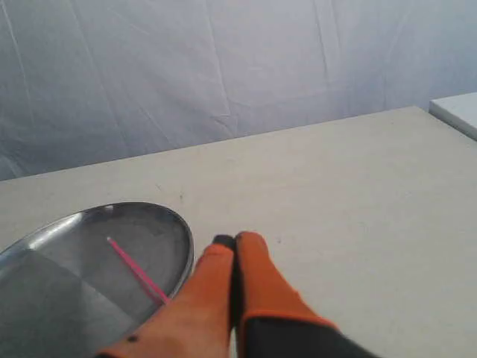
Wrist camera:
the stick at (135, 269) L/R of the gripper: left
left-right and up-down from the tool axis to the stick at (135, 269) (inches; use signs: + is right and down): [-4, +7]
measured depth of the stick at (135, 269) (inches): 16
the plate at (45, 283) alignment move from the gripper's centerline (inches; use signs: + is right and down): [-8, +8]
